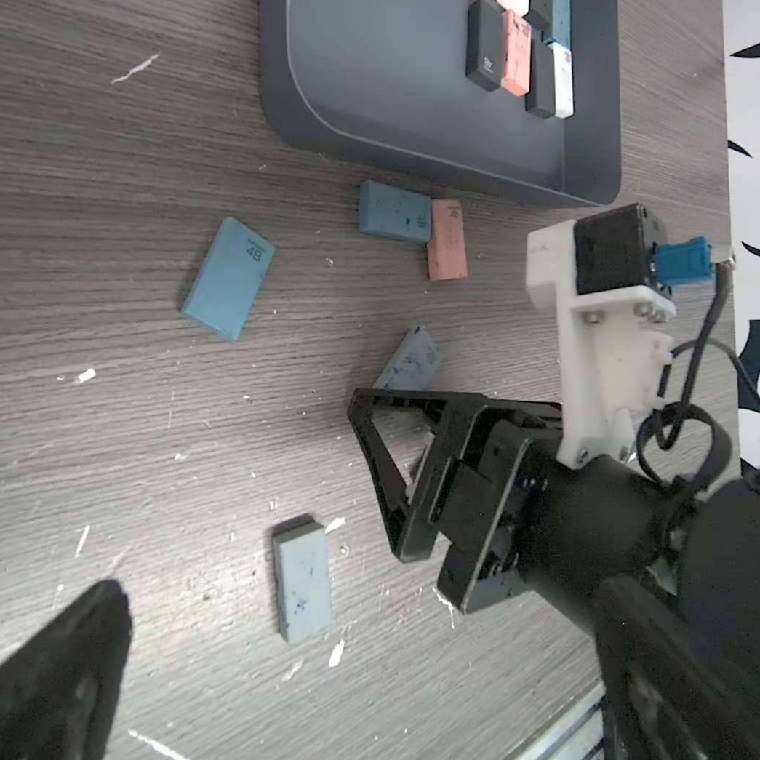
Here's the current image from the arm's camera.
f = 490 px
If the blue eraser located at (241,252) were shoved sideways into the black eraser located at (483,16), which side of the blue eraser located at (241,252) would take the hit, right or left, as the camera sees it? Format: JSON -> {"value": "right"}
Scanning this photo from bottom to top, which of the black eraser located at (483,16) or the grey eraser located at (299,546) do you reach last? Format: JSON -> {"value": "the black eraser"}
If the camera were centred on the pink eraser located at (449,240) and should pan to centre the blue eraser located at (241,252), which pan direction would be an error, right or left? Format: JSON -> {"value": "right"}
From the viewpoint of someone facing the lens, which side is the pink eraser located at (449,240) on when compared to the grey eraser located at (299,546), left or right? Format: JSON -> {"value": "left"}
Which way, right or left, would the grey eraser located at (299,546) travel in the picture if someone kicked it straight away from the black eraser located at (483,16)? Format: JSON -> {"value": "left"}
